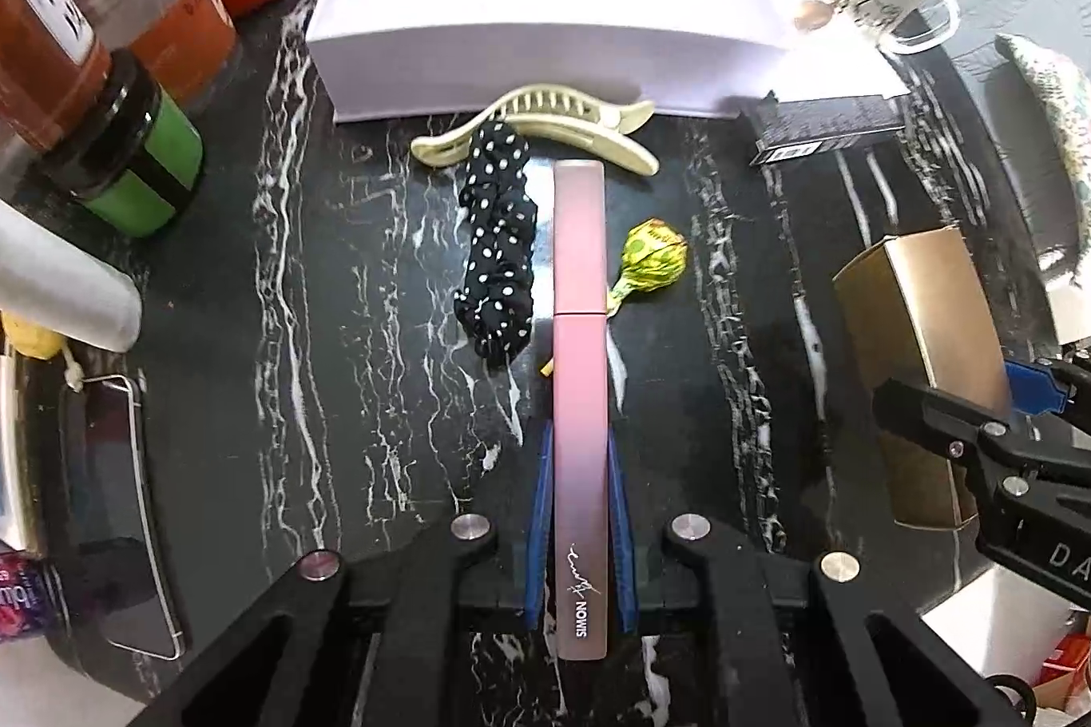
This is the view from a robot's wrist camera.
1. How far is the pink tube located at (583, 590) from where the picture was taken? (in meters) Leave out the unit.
0.10
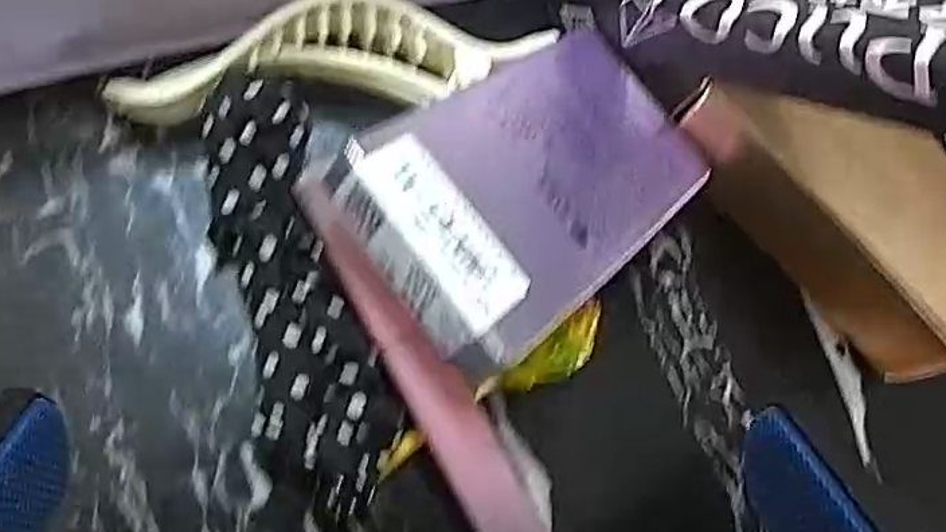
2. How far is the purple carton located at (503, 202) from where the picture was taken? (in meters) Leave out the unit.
0.16
